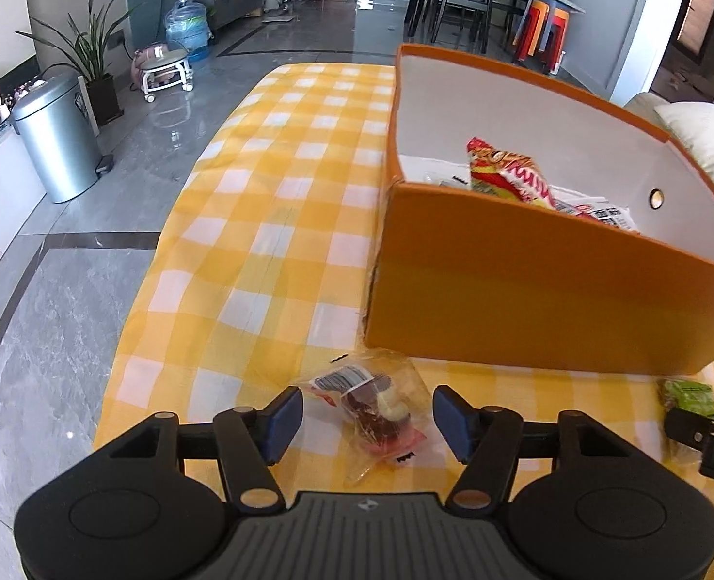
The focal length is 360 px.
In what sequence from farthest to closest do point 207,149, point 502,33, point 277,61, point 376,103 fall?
1. point 502,33
2. point 277,61
3. point 376,103
4. point 207,149

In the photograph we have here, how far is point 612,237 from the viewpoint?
115 mm

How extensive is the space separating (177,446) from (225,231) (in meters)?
0.205

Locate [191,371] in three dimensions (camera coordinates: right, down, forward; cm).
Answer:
(-9.2, 4.5, 18.3)

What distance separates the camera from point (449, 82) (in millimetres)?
262

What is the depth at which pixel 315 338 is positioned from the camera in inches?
8.20

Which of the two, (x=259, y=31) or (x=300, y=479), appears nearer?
(x=300, y=479)

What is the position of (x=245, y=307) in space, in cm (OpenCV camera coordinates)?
(-6.9, 1.1, 21.5)

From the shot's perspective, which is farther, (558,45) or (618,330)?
(558,45)

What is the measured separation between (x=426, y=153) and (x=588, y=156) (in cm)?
16.8

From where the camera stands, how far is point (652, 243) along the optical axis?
0.368ft

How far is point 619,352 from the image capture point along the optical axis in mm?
178

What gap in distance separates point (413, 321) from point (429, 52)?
0.731ft

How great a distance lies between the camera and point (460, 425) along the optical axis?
10.2 centimetres

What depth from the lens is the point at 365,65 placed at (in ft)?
1.661

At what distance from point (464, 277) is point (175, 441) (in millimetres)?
120

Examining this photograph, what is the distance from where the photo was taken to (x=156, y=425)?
8.1cm

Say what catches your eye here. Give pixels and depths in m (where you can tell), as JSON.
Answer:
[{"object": "red snack bag", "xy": [505, 173], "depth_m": 0.205}, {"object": "metal bin", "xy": [55, 139]}, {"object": "orange box", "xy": [511, 294], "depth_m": 0.148}, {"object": "green raisin packet", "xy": [688, 396]}, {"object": "clear snack packet", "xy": [375, 411]}]
